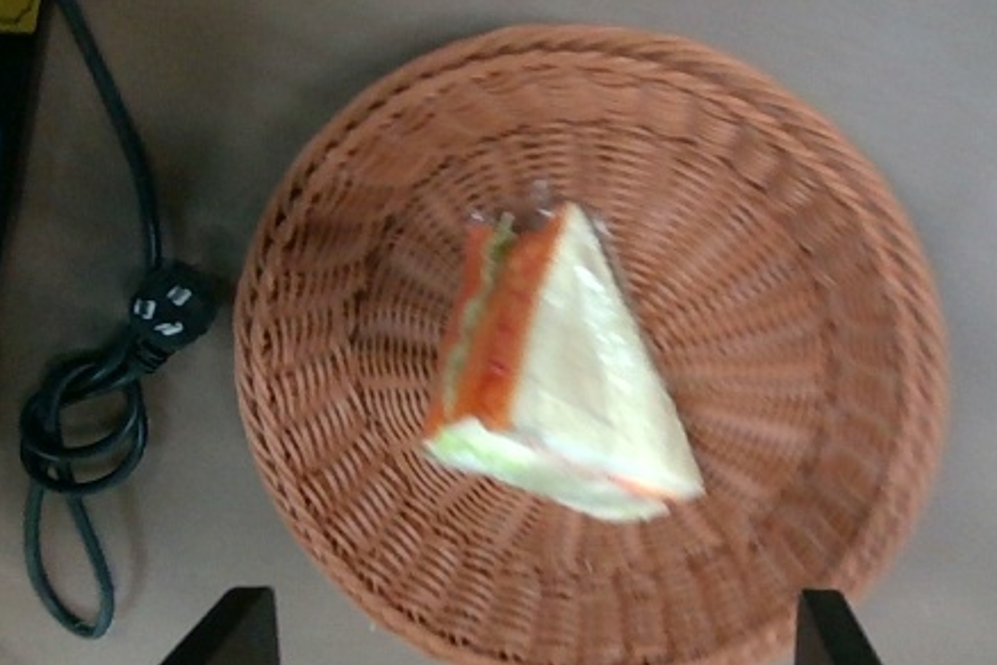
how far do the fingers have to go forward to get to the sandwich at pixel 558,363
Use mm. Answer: 153
